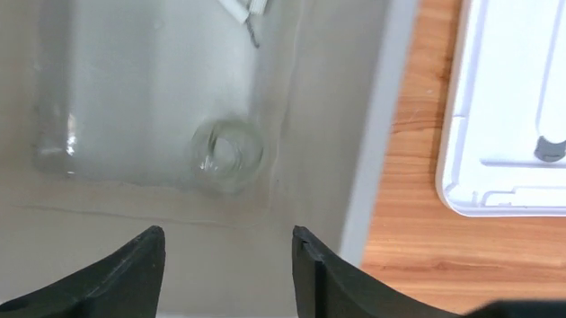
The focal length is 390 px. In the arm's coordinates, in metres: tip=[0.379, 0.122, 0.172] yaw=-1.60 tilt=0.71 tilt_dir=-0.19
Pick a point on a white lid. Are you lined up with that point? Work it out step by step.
White lid: at (539, 81)
Going straight down, the gripper lands at: (209, 177)
Error right in the image ≈ 0.273 m
Error up in the image ≈ 0.076 m
Image right, in the arm's axes = (cos(yaw), sin(yaw)) = (cos(-1.60), sin(-1.60)) = (-0.029, -1.000)
Image up, in the arm's axes = (-sin(yaw), cos(yaw)) = (1.000, -0.029)
Move = error right × image right + error up × image up = 0.273 × (-0.029, -1.000) + 0.076 × (1.000, -0.029) = (0.068, -0.275) m
New position = tip + move = (0.379, 0.122) + (0.068, -0.275) = (0.447, -0.153) m
Distance to move = √(0.068² + (-0.275)²) = 0.283 m
Lined up (within 0.02 m)? 0.283 ≥ 0.02, so no
